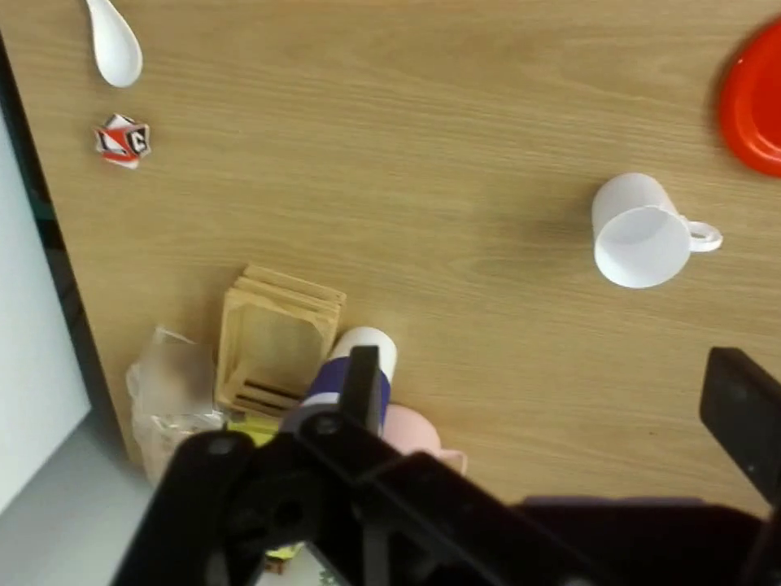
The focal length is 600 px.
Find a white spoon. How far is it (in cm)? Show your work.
Location: (118, 50)
Endpoints: (93, 45), (135, 38)
Size in the image = sqrt((135 - 93)**2 + (45 - 38)**2) = 43 px
Real size ~ 3.8 cm
Depth = focal length * real size / size in the image = 600 * 3.8 / 43 = 53.0 cm
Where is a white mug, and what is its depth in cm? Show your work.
Location: (649, 238)
Endpoints: (610, 279), (671, 202)
Size in the image = sqrt((671 - 610)**2 + (279 - 202)**2) = 98 px
Real size ~ 7.7 cm
Depth = focal length * real size / size in the image = 600 * 7.7 / 98 = 47.1 cm
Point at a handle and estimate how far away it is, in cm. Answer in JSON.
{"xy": [707, 238], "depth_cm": 48.9}
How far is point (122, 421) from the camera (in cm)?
81.5
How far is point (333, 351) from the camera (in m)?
0.636
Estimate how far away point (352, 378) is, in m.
0.136
